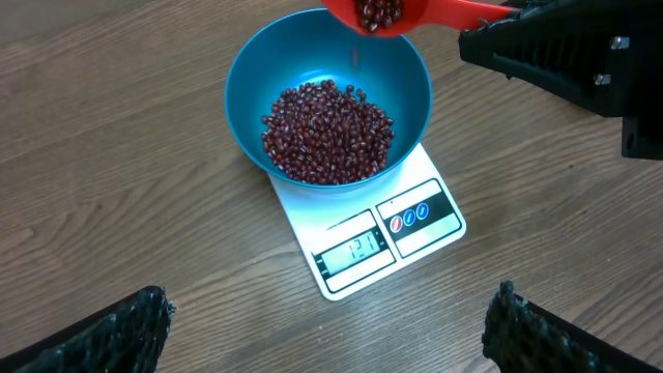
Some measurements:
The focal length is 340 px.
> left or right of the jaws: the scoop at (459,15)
I'm going with right.
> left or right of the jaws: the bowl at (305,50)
I'm going with left.
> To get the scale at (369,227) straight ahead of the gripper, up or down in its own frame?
Shift down.
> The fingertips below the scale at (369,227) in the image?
Yes.
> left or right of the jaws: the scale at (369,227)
I'm going with right.
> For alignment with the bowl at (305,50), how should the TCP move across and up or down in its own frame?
Move the gripper 2.7 cm left and 4.8 cm up.
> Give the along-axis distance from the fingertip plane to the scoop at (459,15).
10.9 cm in the pointing direction.
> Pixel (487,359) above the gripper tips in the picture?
No.
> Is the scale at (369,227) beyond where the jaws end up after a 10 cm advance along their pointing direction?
Yes.
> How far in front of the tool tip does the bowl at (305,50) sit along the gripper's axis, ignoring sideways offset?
It's 28.2 cm.
